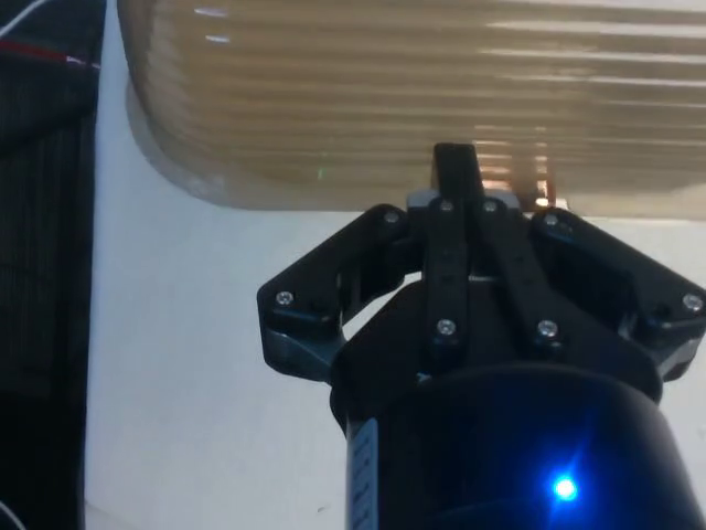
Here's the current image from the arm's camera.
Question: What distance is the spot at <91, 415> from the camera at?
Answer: 608 mm

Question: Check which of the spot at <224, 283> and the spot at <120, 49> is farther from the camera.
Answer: The spot at <224, 283>

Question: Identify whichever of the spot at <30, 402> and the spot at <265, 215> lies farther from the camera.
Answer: The spot at <30, 402>

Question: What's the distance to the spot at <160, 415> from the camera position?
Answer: 604 mm

